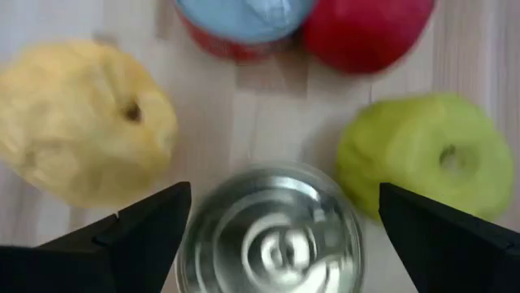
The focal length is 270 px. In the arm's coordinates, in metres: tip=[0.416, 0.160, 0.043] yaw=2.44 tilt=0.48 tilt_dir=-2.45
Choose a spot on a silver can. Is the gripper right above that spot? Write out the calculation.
Silver can: pixel (272, 236)
Where the gripper would land: (282, 191)
Error right in the image ≈ -0.005 m
Error up in the image ≈ -0.019 m
Image right, in the arm's axes = (cos(yaw), sin(yaw)) = (cos(2.44), sin(2.44)) = (-0.764, 0.645)
Image up, in the arm's axes = (-sin(yaw), cos(yaw)) = (-0.645, -0.764)
Move = error right × image right + error up × image up = -0.005 × (-0.764, 0.645) + (-0.019) × (-0.645, -0.764) = (0.016, 0.011) m
New position = tip + move = (0.416, 0.160) + (0.016, 0.011) = (0.432, 0.171) m
Distance to move = √(0.016² + 0.011²) = 0.019 m
Lined up (within 0.02 m)? 0.019 < 0.02, so yes
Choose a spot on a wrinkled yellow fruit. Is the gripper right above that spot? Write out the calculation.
Wrinkled yellow fruit: pixel (81, 122)
Where the gripper would land: (282, 191)
Error right in the image ≈ -0.078 m
Error up in the image ≈ 0.026 m
Image right, in the arm's axes = (cos(yaw), sin(yaw)) = (cos(2.44), sin(2.44)) = (-0.764, 0.645)
Image up, in the arm's axes = (-sin(yaw), cos(yaw)) = (-0.645, -0.764)
Move = error right × image right + error up × image up = -0.078 × (-0.764, 0.645) + 0.026 × (-0.645, -0.764) = (0.043, -0.070) m
New position = tip + move = (0.416, 0.160) + (0.043, -0.070) = (0.459, 0.090) m
Distance to move = √(0.043² + (-0.070)²) = 0.082 m
Lined up (within 0.02 m)? 0.082 ≥ 0.02, so no
